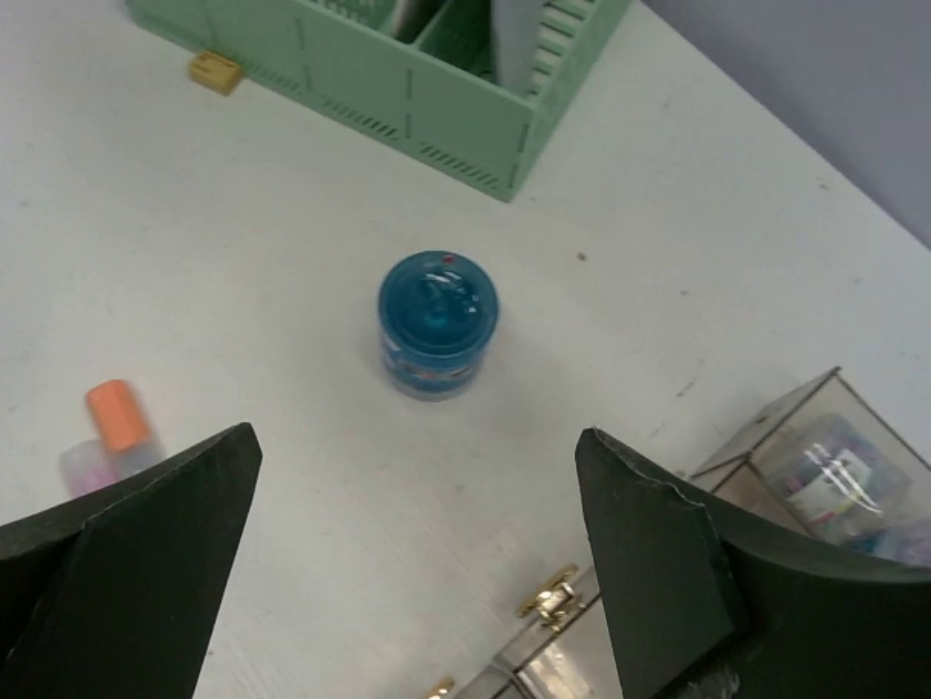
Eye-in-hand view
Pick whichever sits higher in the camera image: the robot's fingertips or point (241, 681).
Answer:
the robot's fingertips
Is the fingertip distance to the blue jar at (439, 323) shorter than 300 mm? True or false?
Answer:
true
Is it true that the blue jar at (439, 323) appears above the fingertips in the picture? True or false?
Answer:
true
